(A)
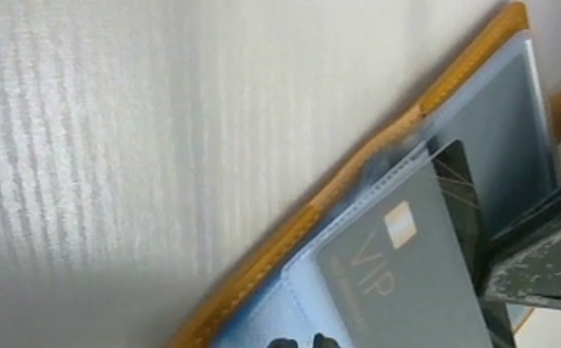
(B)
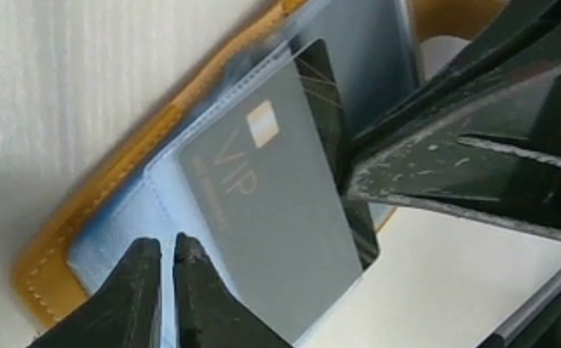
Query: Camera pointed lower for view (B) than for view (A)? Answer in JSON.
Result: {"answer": "yes"}
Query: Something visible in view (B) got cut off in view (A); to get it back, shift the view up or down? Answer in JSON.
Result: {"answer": "down"}
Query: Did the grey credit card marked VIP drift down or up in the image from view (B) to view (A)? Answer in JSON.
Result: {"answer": "down"}
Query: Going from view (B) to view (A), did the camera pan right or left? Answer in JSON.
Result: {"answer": "left"}
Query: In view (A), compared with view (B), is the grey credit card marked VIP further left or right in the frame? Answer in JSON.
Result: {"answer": "right"}
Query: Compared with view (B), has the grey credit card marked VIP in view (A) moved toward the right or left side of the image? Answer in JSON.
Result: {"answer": "right"}
